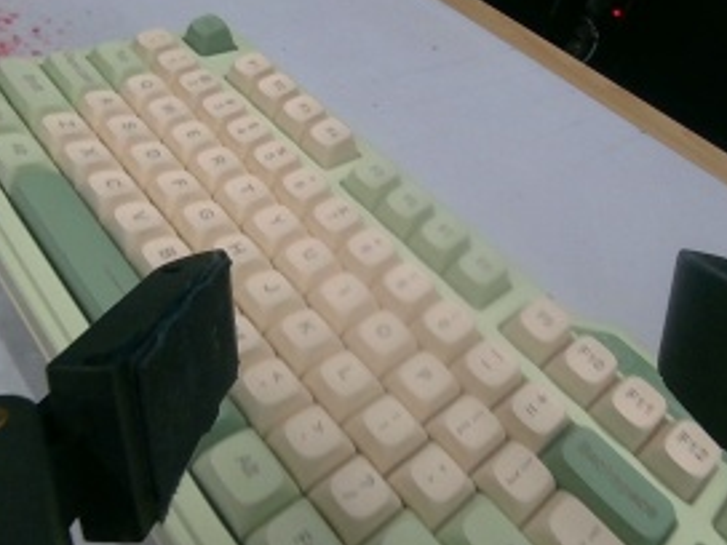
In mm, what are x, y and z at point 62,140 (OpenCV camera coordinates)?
(-108, -48, 216)

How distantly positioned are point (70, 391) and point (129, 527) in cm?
1.7

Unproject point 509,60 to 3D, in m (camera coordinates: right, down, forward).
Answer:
(0.108, -0.158, 0.423)

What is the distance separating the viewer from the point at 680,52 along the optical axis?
154.6cm

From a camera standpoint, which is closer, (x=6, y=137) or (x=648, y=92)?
(x=6, y=137)

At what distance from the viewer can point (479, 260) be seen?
7.95 inches

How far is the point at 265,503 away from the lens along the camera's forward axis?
0.461ft

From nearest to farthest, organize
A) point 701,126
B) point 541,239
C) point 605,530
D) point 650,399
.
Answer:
point 605,530
point 650,399
point 541,239
point 701,126

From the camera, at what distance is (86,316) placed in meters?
0.18

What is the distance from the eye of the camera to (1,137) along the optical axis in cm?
21.0

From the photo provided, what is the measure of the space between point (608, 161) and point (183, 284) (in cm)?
32.8

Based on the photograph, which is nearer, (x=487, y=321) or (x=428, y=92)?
(x=487, y=321)

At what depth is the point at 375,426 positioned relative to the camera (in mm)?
158

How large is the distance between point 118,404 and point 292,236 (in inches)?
5.51

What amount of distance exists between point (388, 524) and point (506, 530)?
30 millimetres

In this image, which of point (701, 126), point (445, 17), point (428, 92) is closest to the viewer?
point (428, 92)

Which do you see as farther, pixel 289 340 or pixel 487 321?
pixel 487 321

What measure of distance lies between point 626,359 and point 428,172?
0.15 m

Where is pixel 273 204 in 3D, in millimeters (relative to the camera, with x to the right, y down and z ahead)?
(-32, -25, 213)

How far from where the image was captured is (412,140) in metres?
0.32

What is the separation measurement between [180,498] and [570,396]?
11.6cm

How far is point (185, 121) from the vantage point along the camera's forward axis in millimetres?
239

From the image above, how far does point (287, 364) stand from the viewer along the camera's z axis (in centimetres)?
17.3
